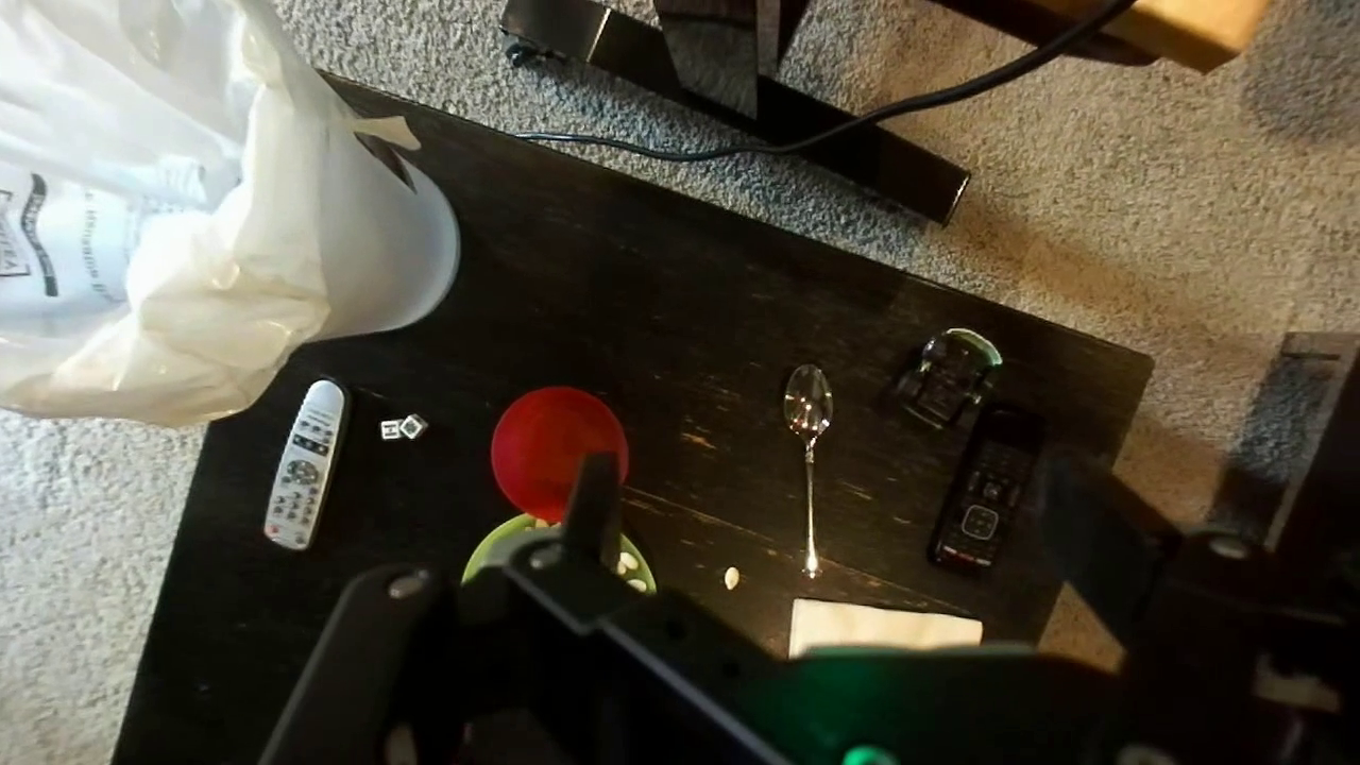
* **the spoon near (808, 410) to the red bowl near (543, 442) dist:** 242 mm
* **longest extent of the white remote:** 170 mm
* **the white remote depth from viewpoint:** 742 mm
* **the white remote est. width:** 51 mm
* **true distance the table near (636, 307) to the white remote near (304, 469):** 354 mm
